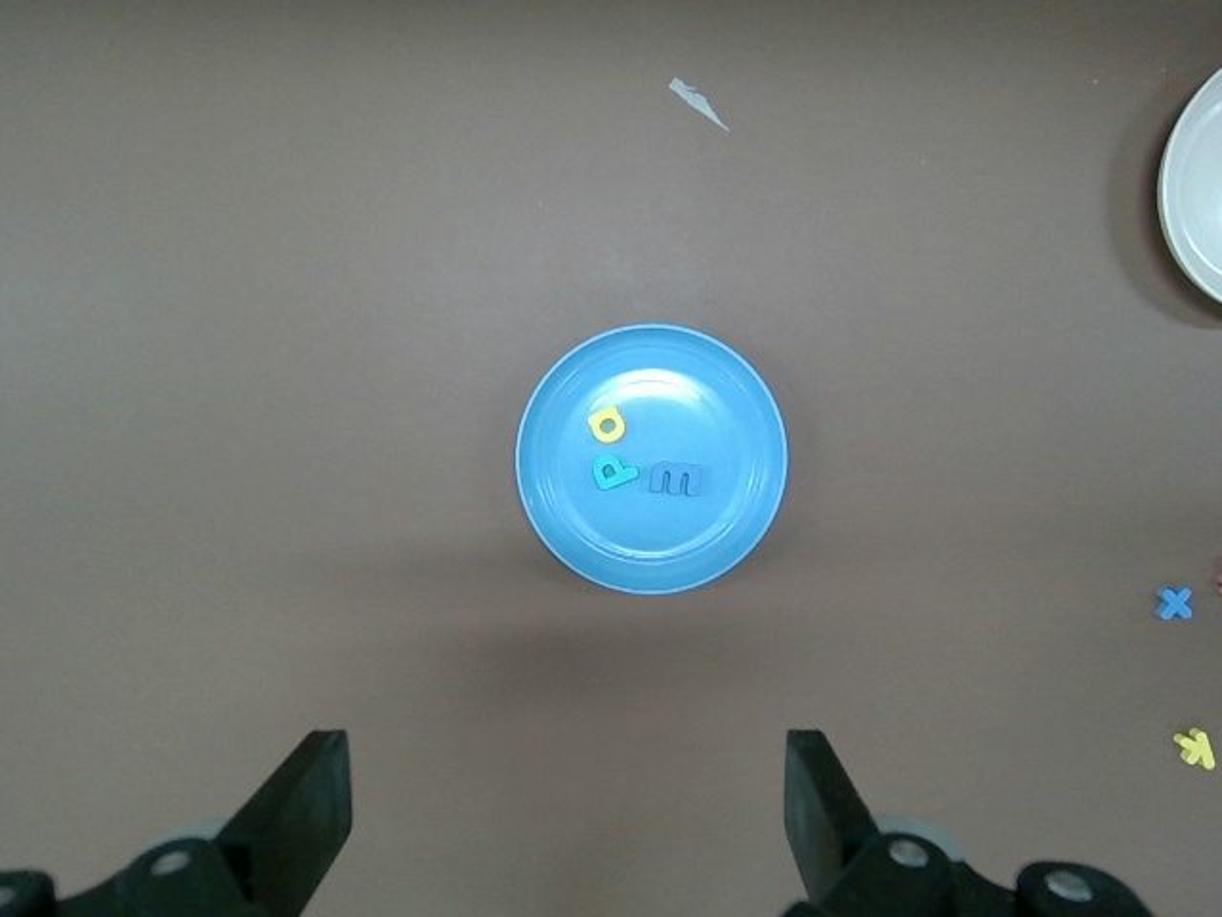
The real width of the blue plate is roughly 19.8 cm.
